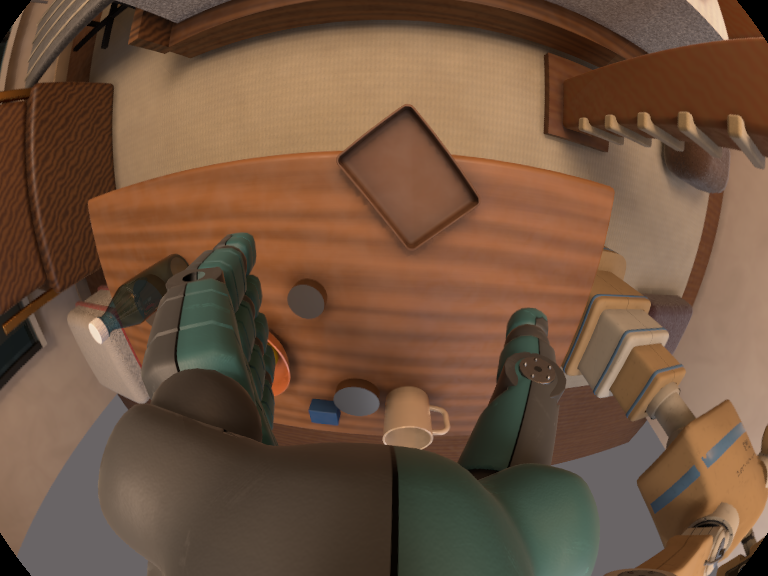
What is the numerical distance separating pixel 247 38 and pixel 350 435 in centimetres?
234.3

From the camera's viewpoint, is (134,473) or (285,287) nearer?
(134,473)

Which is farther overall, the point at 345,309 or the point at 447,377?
the point at 447,377

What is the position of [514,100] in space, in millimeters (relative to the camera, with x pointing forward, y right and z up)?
(821, 515, 740)

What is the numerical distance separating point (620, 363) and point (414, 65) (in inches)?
48.81

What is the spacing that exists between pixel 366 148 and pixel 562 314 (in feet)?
1.401

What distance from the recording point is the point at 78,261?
30.89 inches

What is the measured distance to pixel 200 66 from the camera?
0.756 metres

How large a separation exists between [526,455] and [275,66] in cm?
128.7

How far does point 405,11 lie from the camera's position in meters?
0.606

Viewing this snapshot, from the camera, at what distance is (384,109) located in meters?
0.881

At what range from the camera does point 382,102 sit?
86.8cm

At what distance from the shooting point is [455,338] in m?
0.453

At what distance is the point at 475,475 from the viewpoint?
0.067 meters

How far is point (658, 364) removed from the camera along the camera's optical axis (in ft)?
1.563

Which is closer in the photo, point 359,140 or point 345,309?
point 359,140

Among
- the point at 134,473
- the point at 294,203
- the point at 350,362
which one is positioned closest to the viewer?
the point at 134,473

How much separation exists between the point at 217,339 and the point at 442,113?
1.091 metres

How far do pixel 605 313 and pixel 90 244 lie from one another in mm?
2340

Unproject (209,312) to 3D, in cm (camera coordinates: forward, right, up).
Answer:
(6.4, -4.8, -0.7)

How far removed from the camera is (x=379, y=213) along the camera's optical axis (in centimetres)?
34.2

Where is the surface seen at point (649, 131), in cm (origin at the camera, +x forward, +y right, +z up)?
(38.9, 69.7, 41.1)

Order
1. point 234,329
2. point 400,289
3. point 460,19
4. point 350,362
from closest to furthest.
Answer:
1. point 234,329
2. point 400,289
3. point 350,362
4. point 460,19
